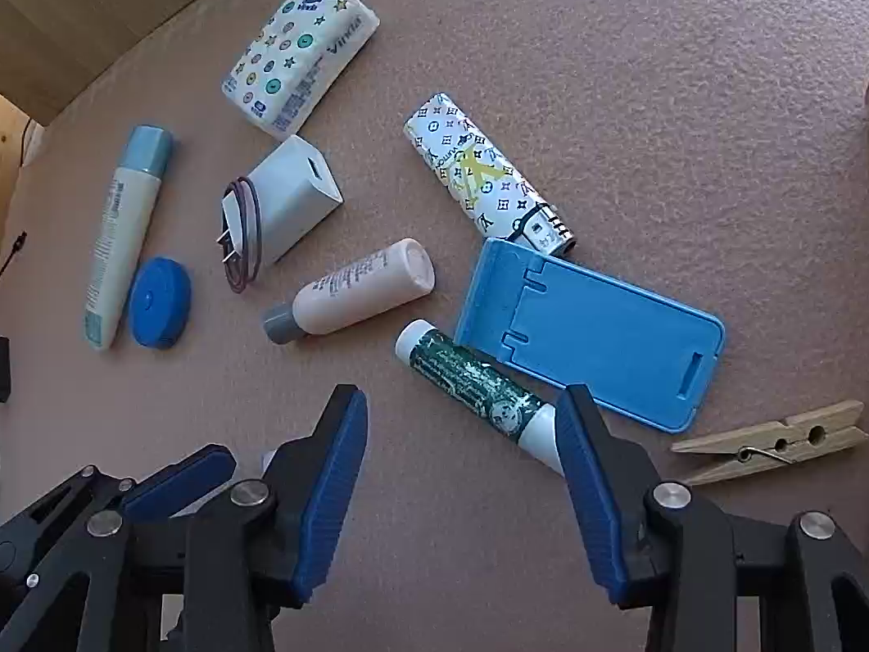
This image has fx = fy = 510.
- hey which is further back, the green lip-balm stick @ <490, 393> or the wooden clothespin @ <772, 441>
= green lip-balm stick
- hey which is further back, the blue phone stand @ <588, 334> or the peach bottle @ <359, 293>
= peach bottle
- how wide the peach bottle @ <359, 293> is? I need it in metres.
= 0.020
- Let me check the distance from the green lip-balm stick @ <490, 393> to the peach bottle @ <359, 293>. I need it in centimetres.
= 5.7
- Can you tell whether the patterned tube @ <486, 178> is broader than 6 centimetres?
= No
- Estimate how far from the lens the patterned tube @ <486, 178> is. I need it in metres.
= 0.169
